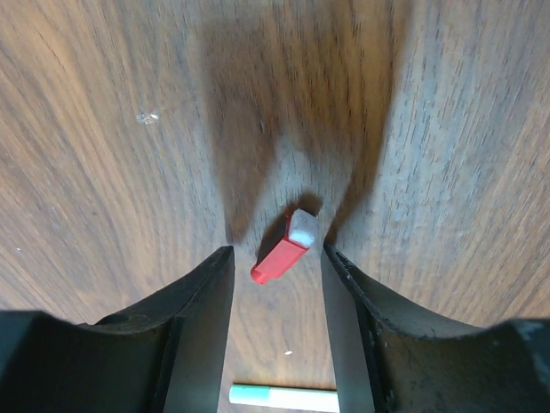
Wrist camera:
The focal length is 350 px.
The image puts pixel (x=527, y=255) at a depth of 13 cm.
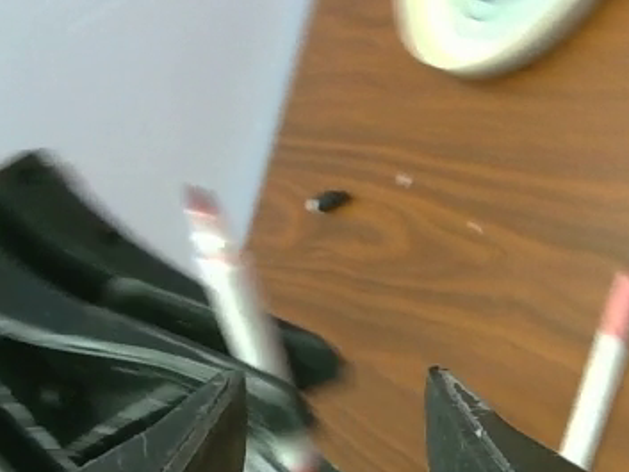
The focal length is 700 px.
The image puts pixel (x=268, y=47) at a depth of 72 cm.
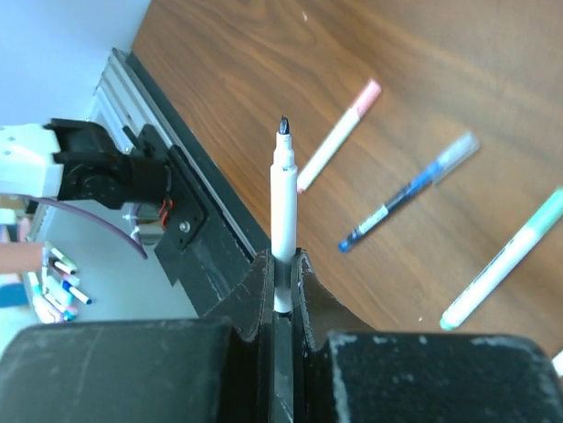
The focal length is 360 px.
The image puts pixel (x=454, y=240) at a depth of 27 cm.
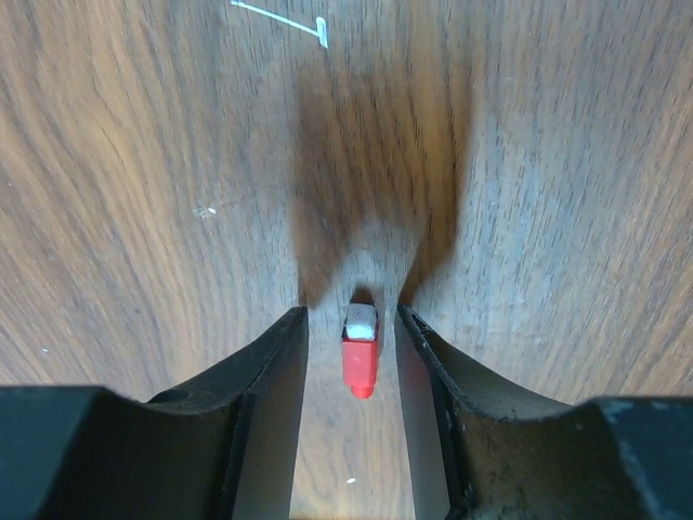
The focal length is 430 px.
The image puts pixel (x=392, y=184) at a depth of 12 cm.
